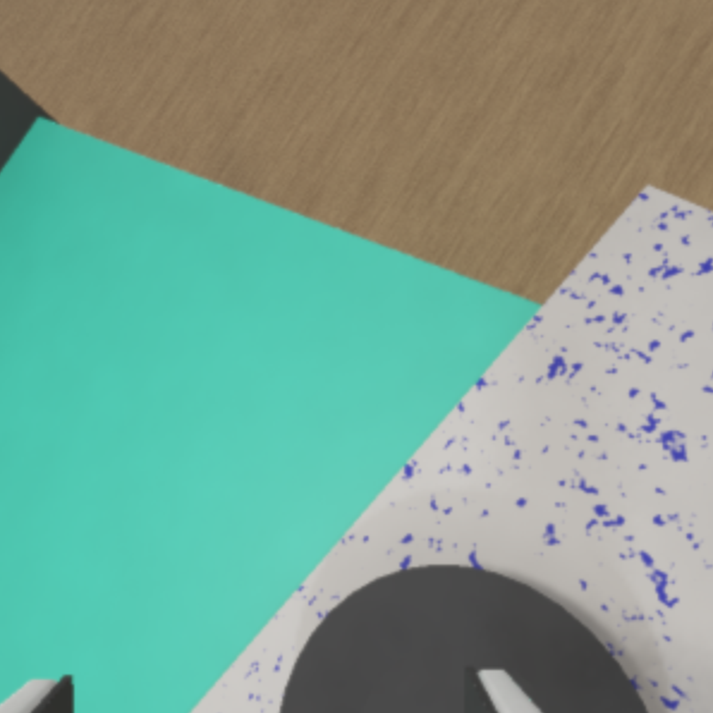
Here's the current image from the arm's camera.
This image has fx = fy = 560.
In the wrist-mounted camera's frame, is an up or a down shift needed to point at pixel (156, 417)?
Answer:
Up.
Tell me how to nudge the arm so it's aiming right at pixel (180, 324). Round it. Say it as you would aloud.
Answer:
Left by four inches and up by four inches.
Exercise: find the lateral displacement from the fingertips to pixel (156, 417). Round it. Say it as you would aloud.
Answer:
Left by five inches.
